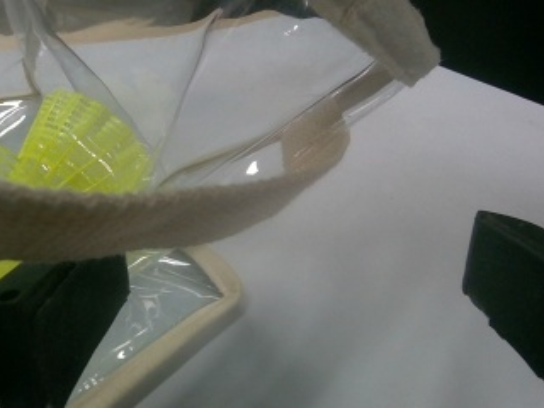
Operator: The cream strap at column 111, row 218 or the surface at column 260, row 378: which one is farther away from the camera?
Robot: surface at column 260, row 378
